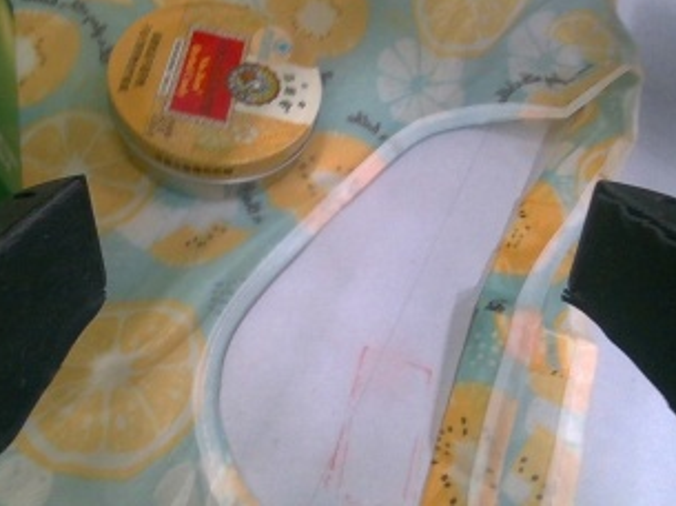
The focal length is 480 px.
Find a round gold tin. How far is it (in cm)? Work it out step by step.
Position in the image: (213, 105)
Endpoints: (109, 98), (320, 98)
Span in pixels = 320 - 109 = 211 px
True span ~ 6.8 cm
Distance from the camera = focal length * true span / span in pixels = 480 * 6.8 / 211 = 15.5 cm
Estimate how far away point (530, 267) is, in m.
0.174
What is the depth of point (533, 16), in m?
0.199
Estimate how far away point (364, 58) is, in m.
0.199
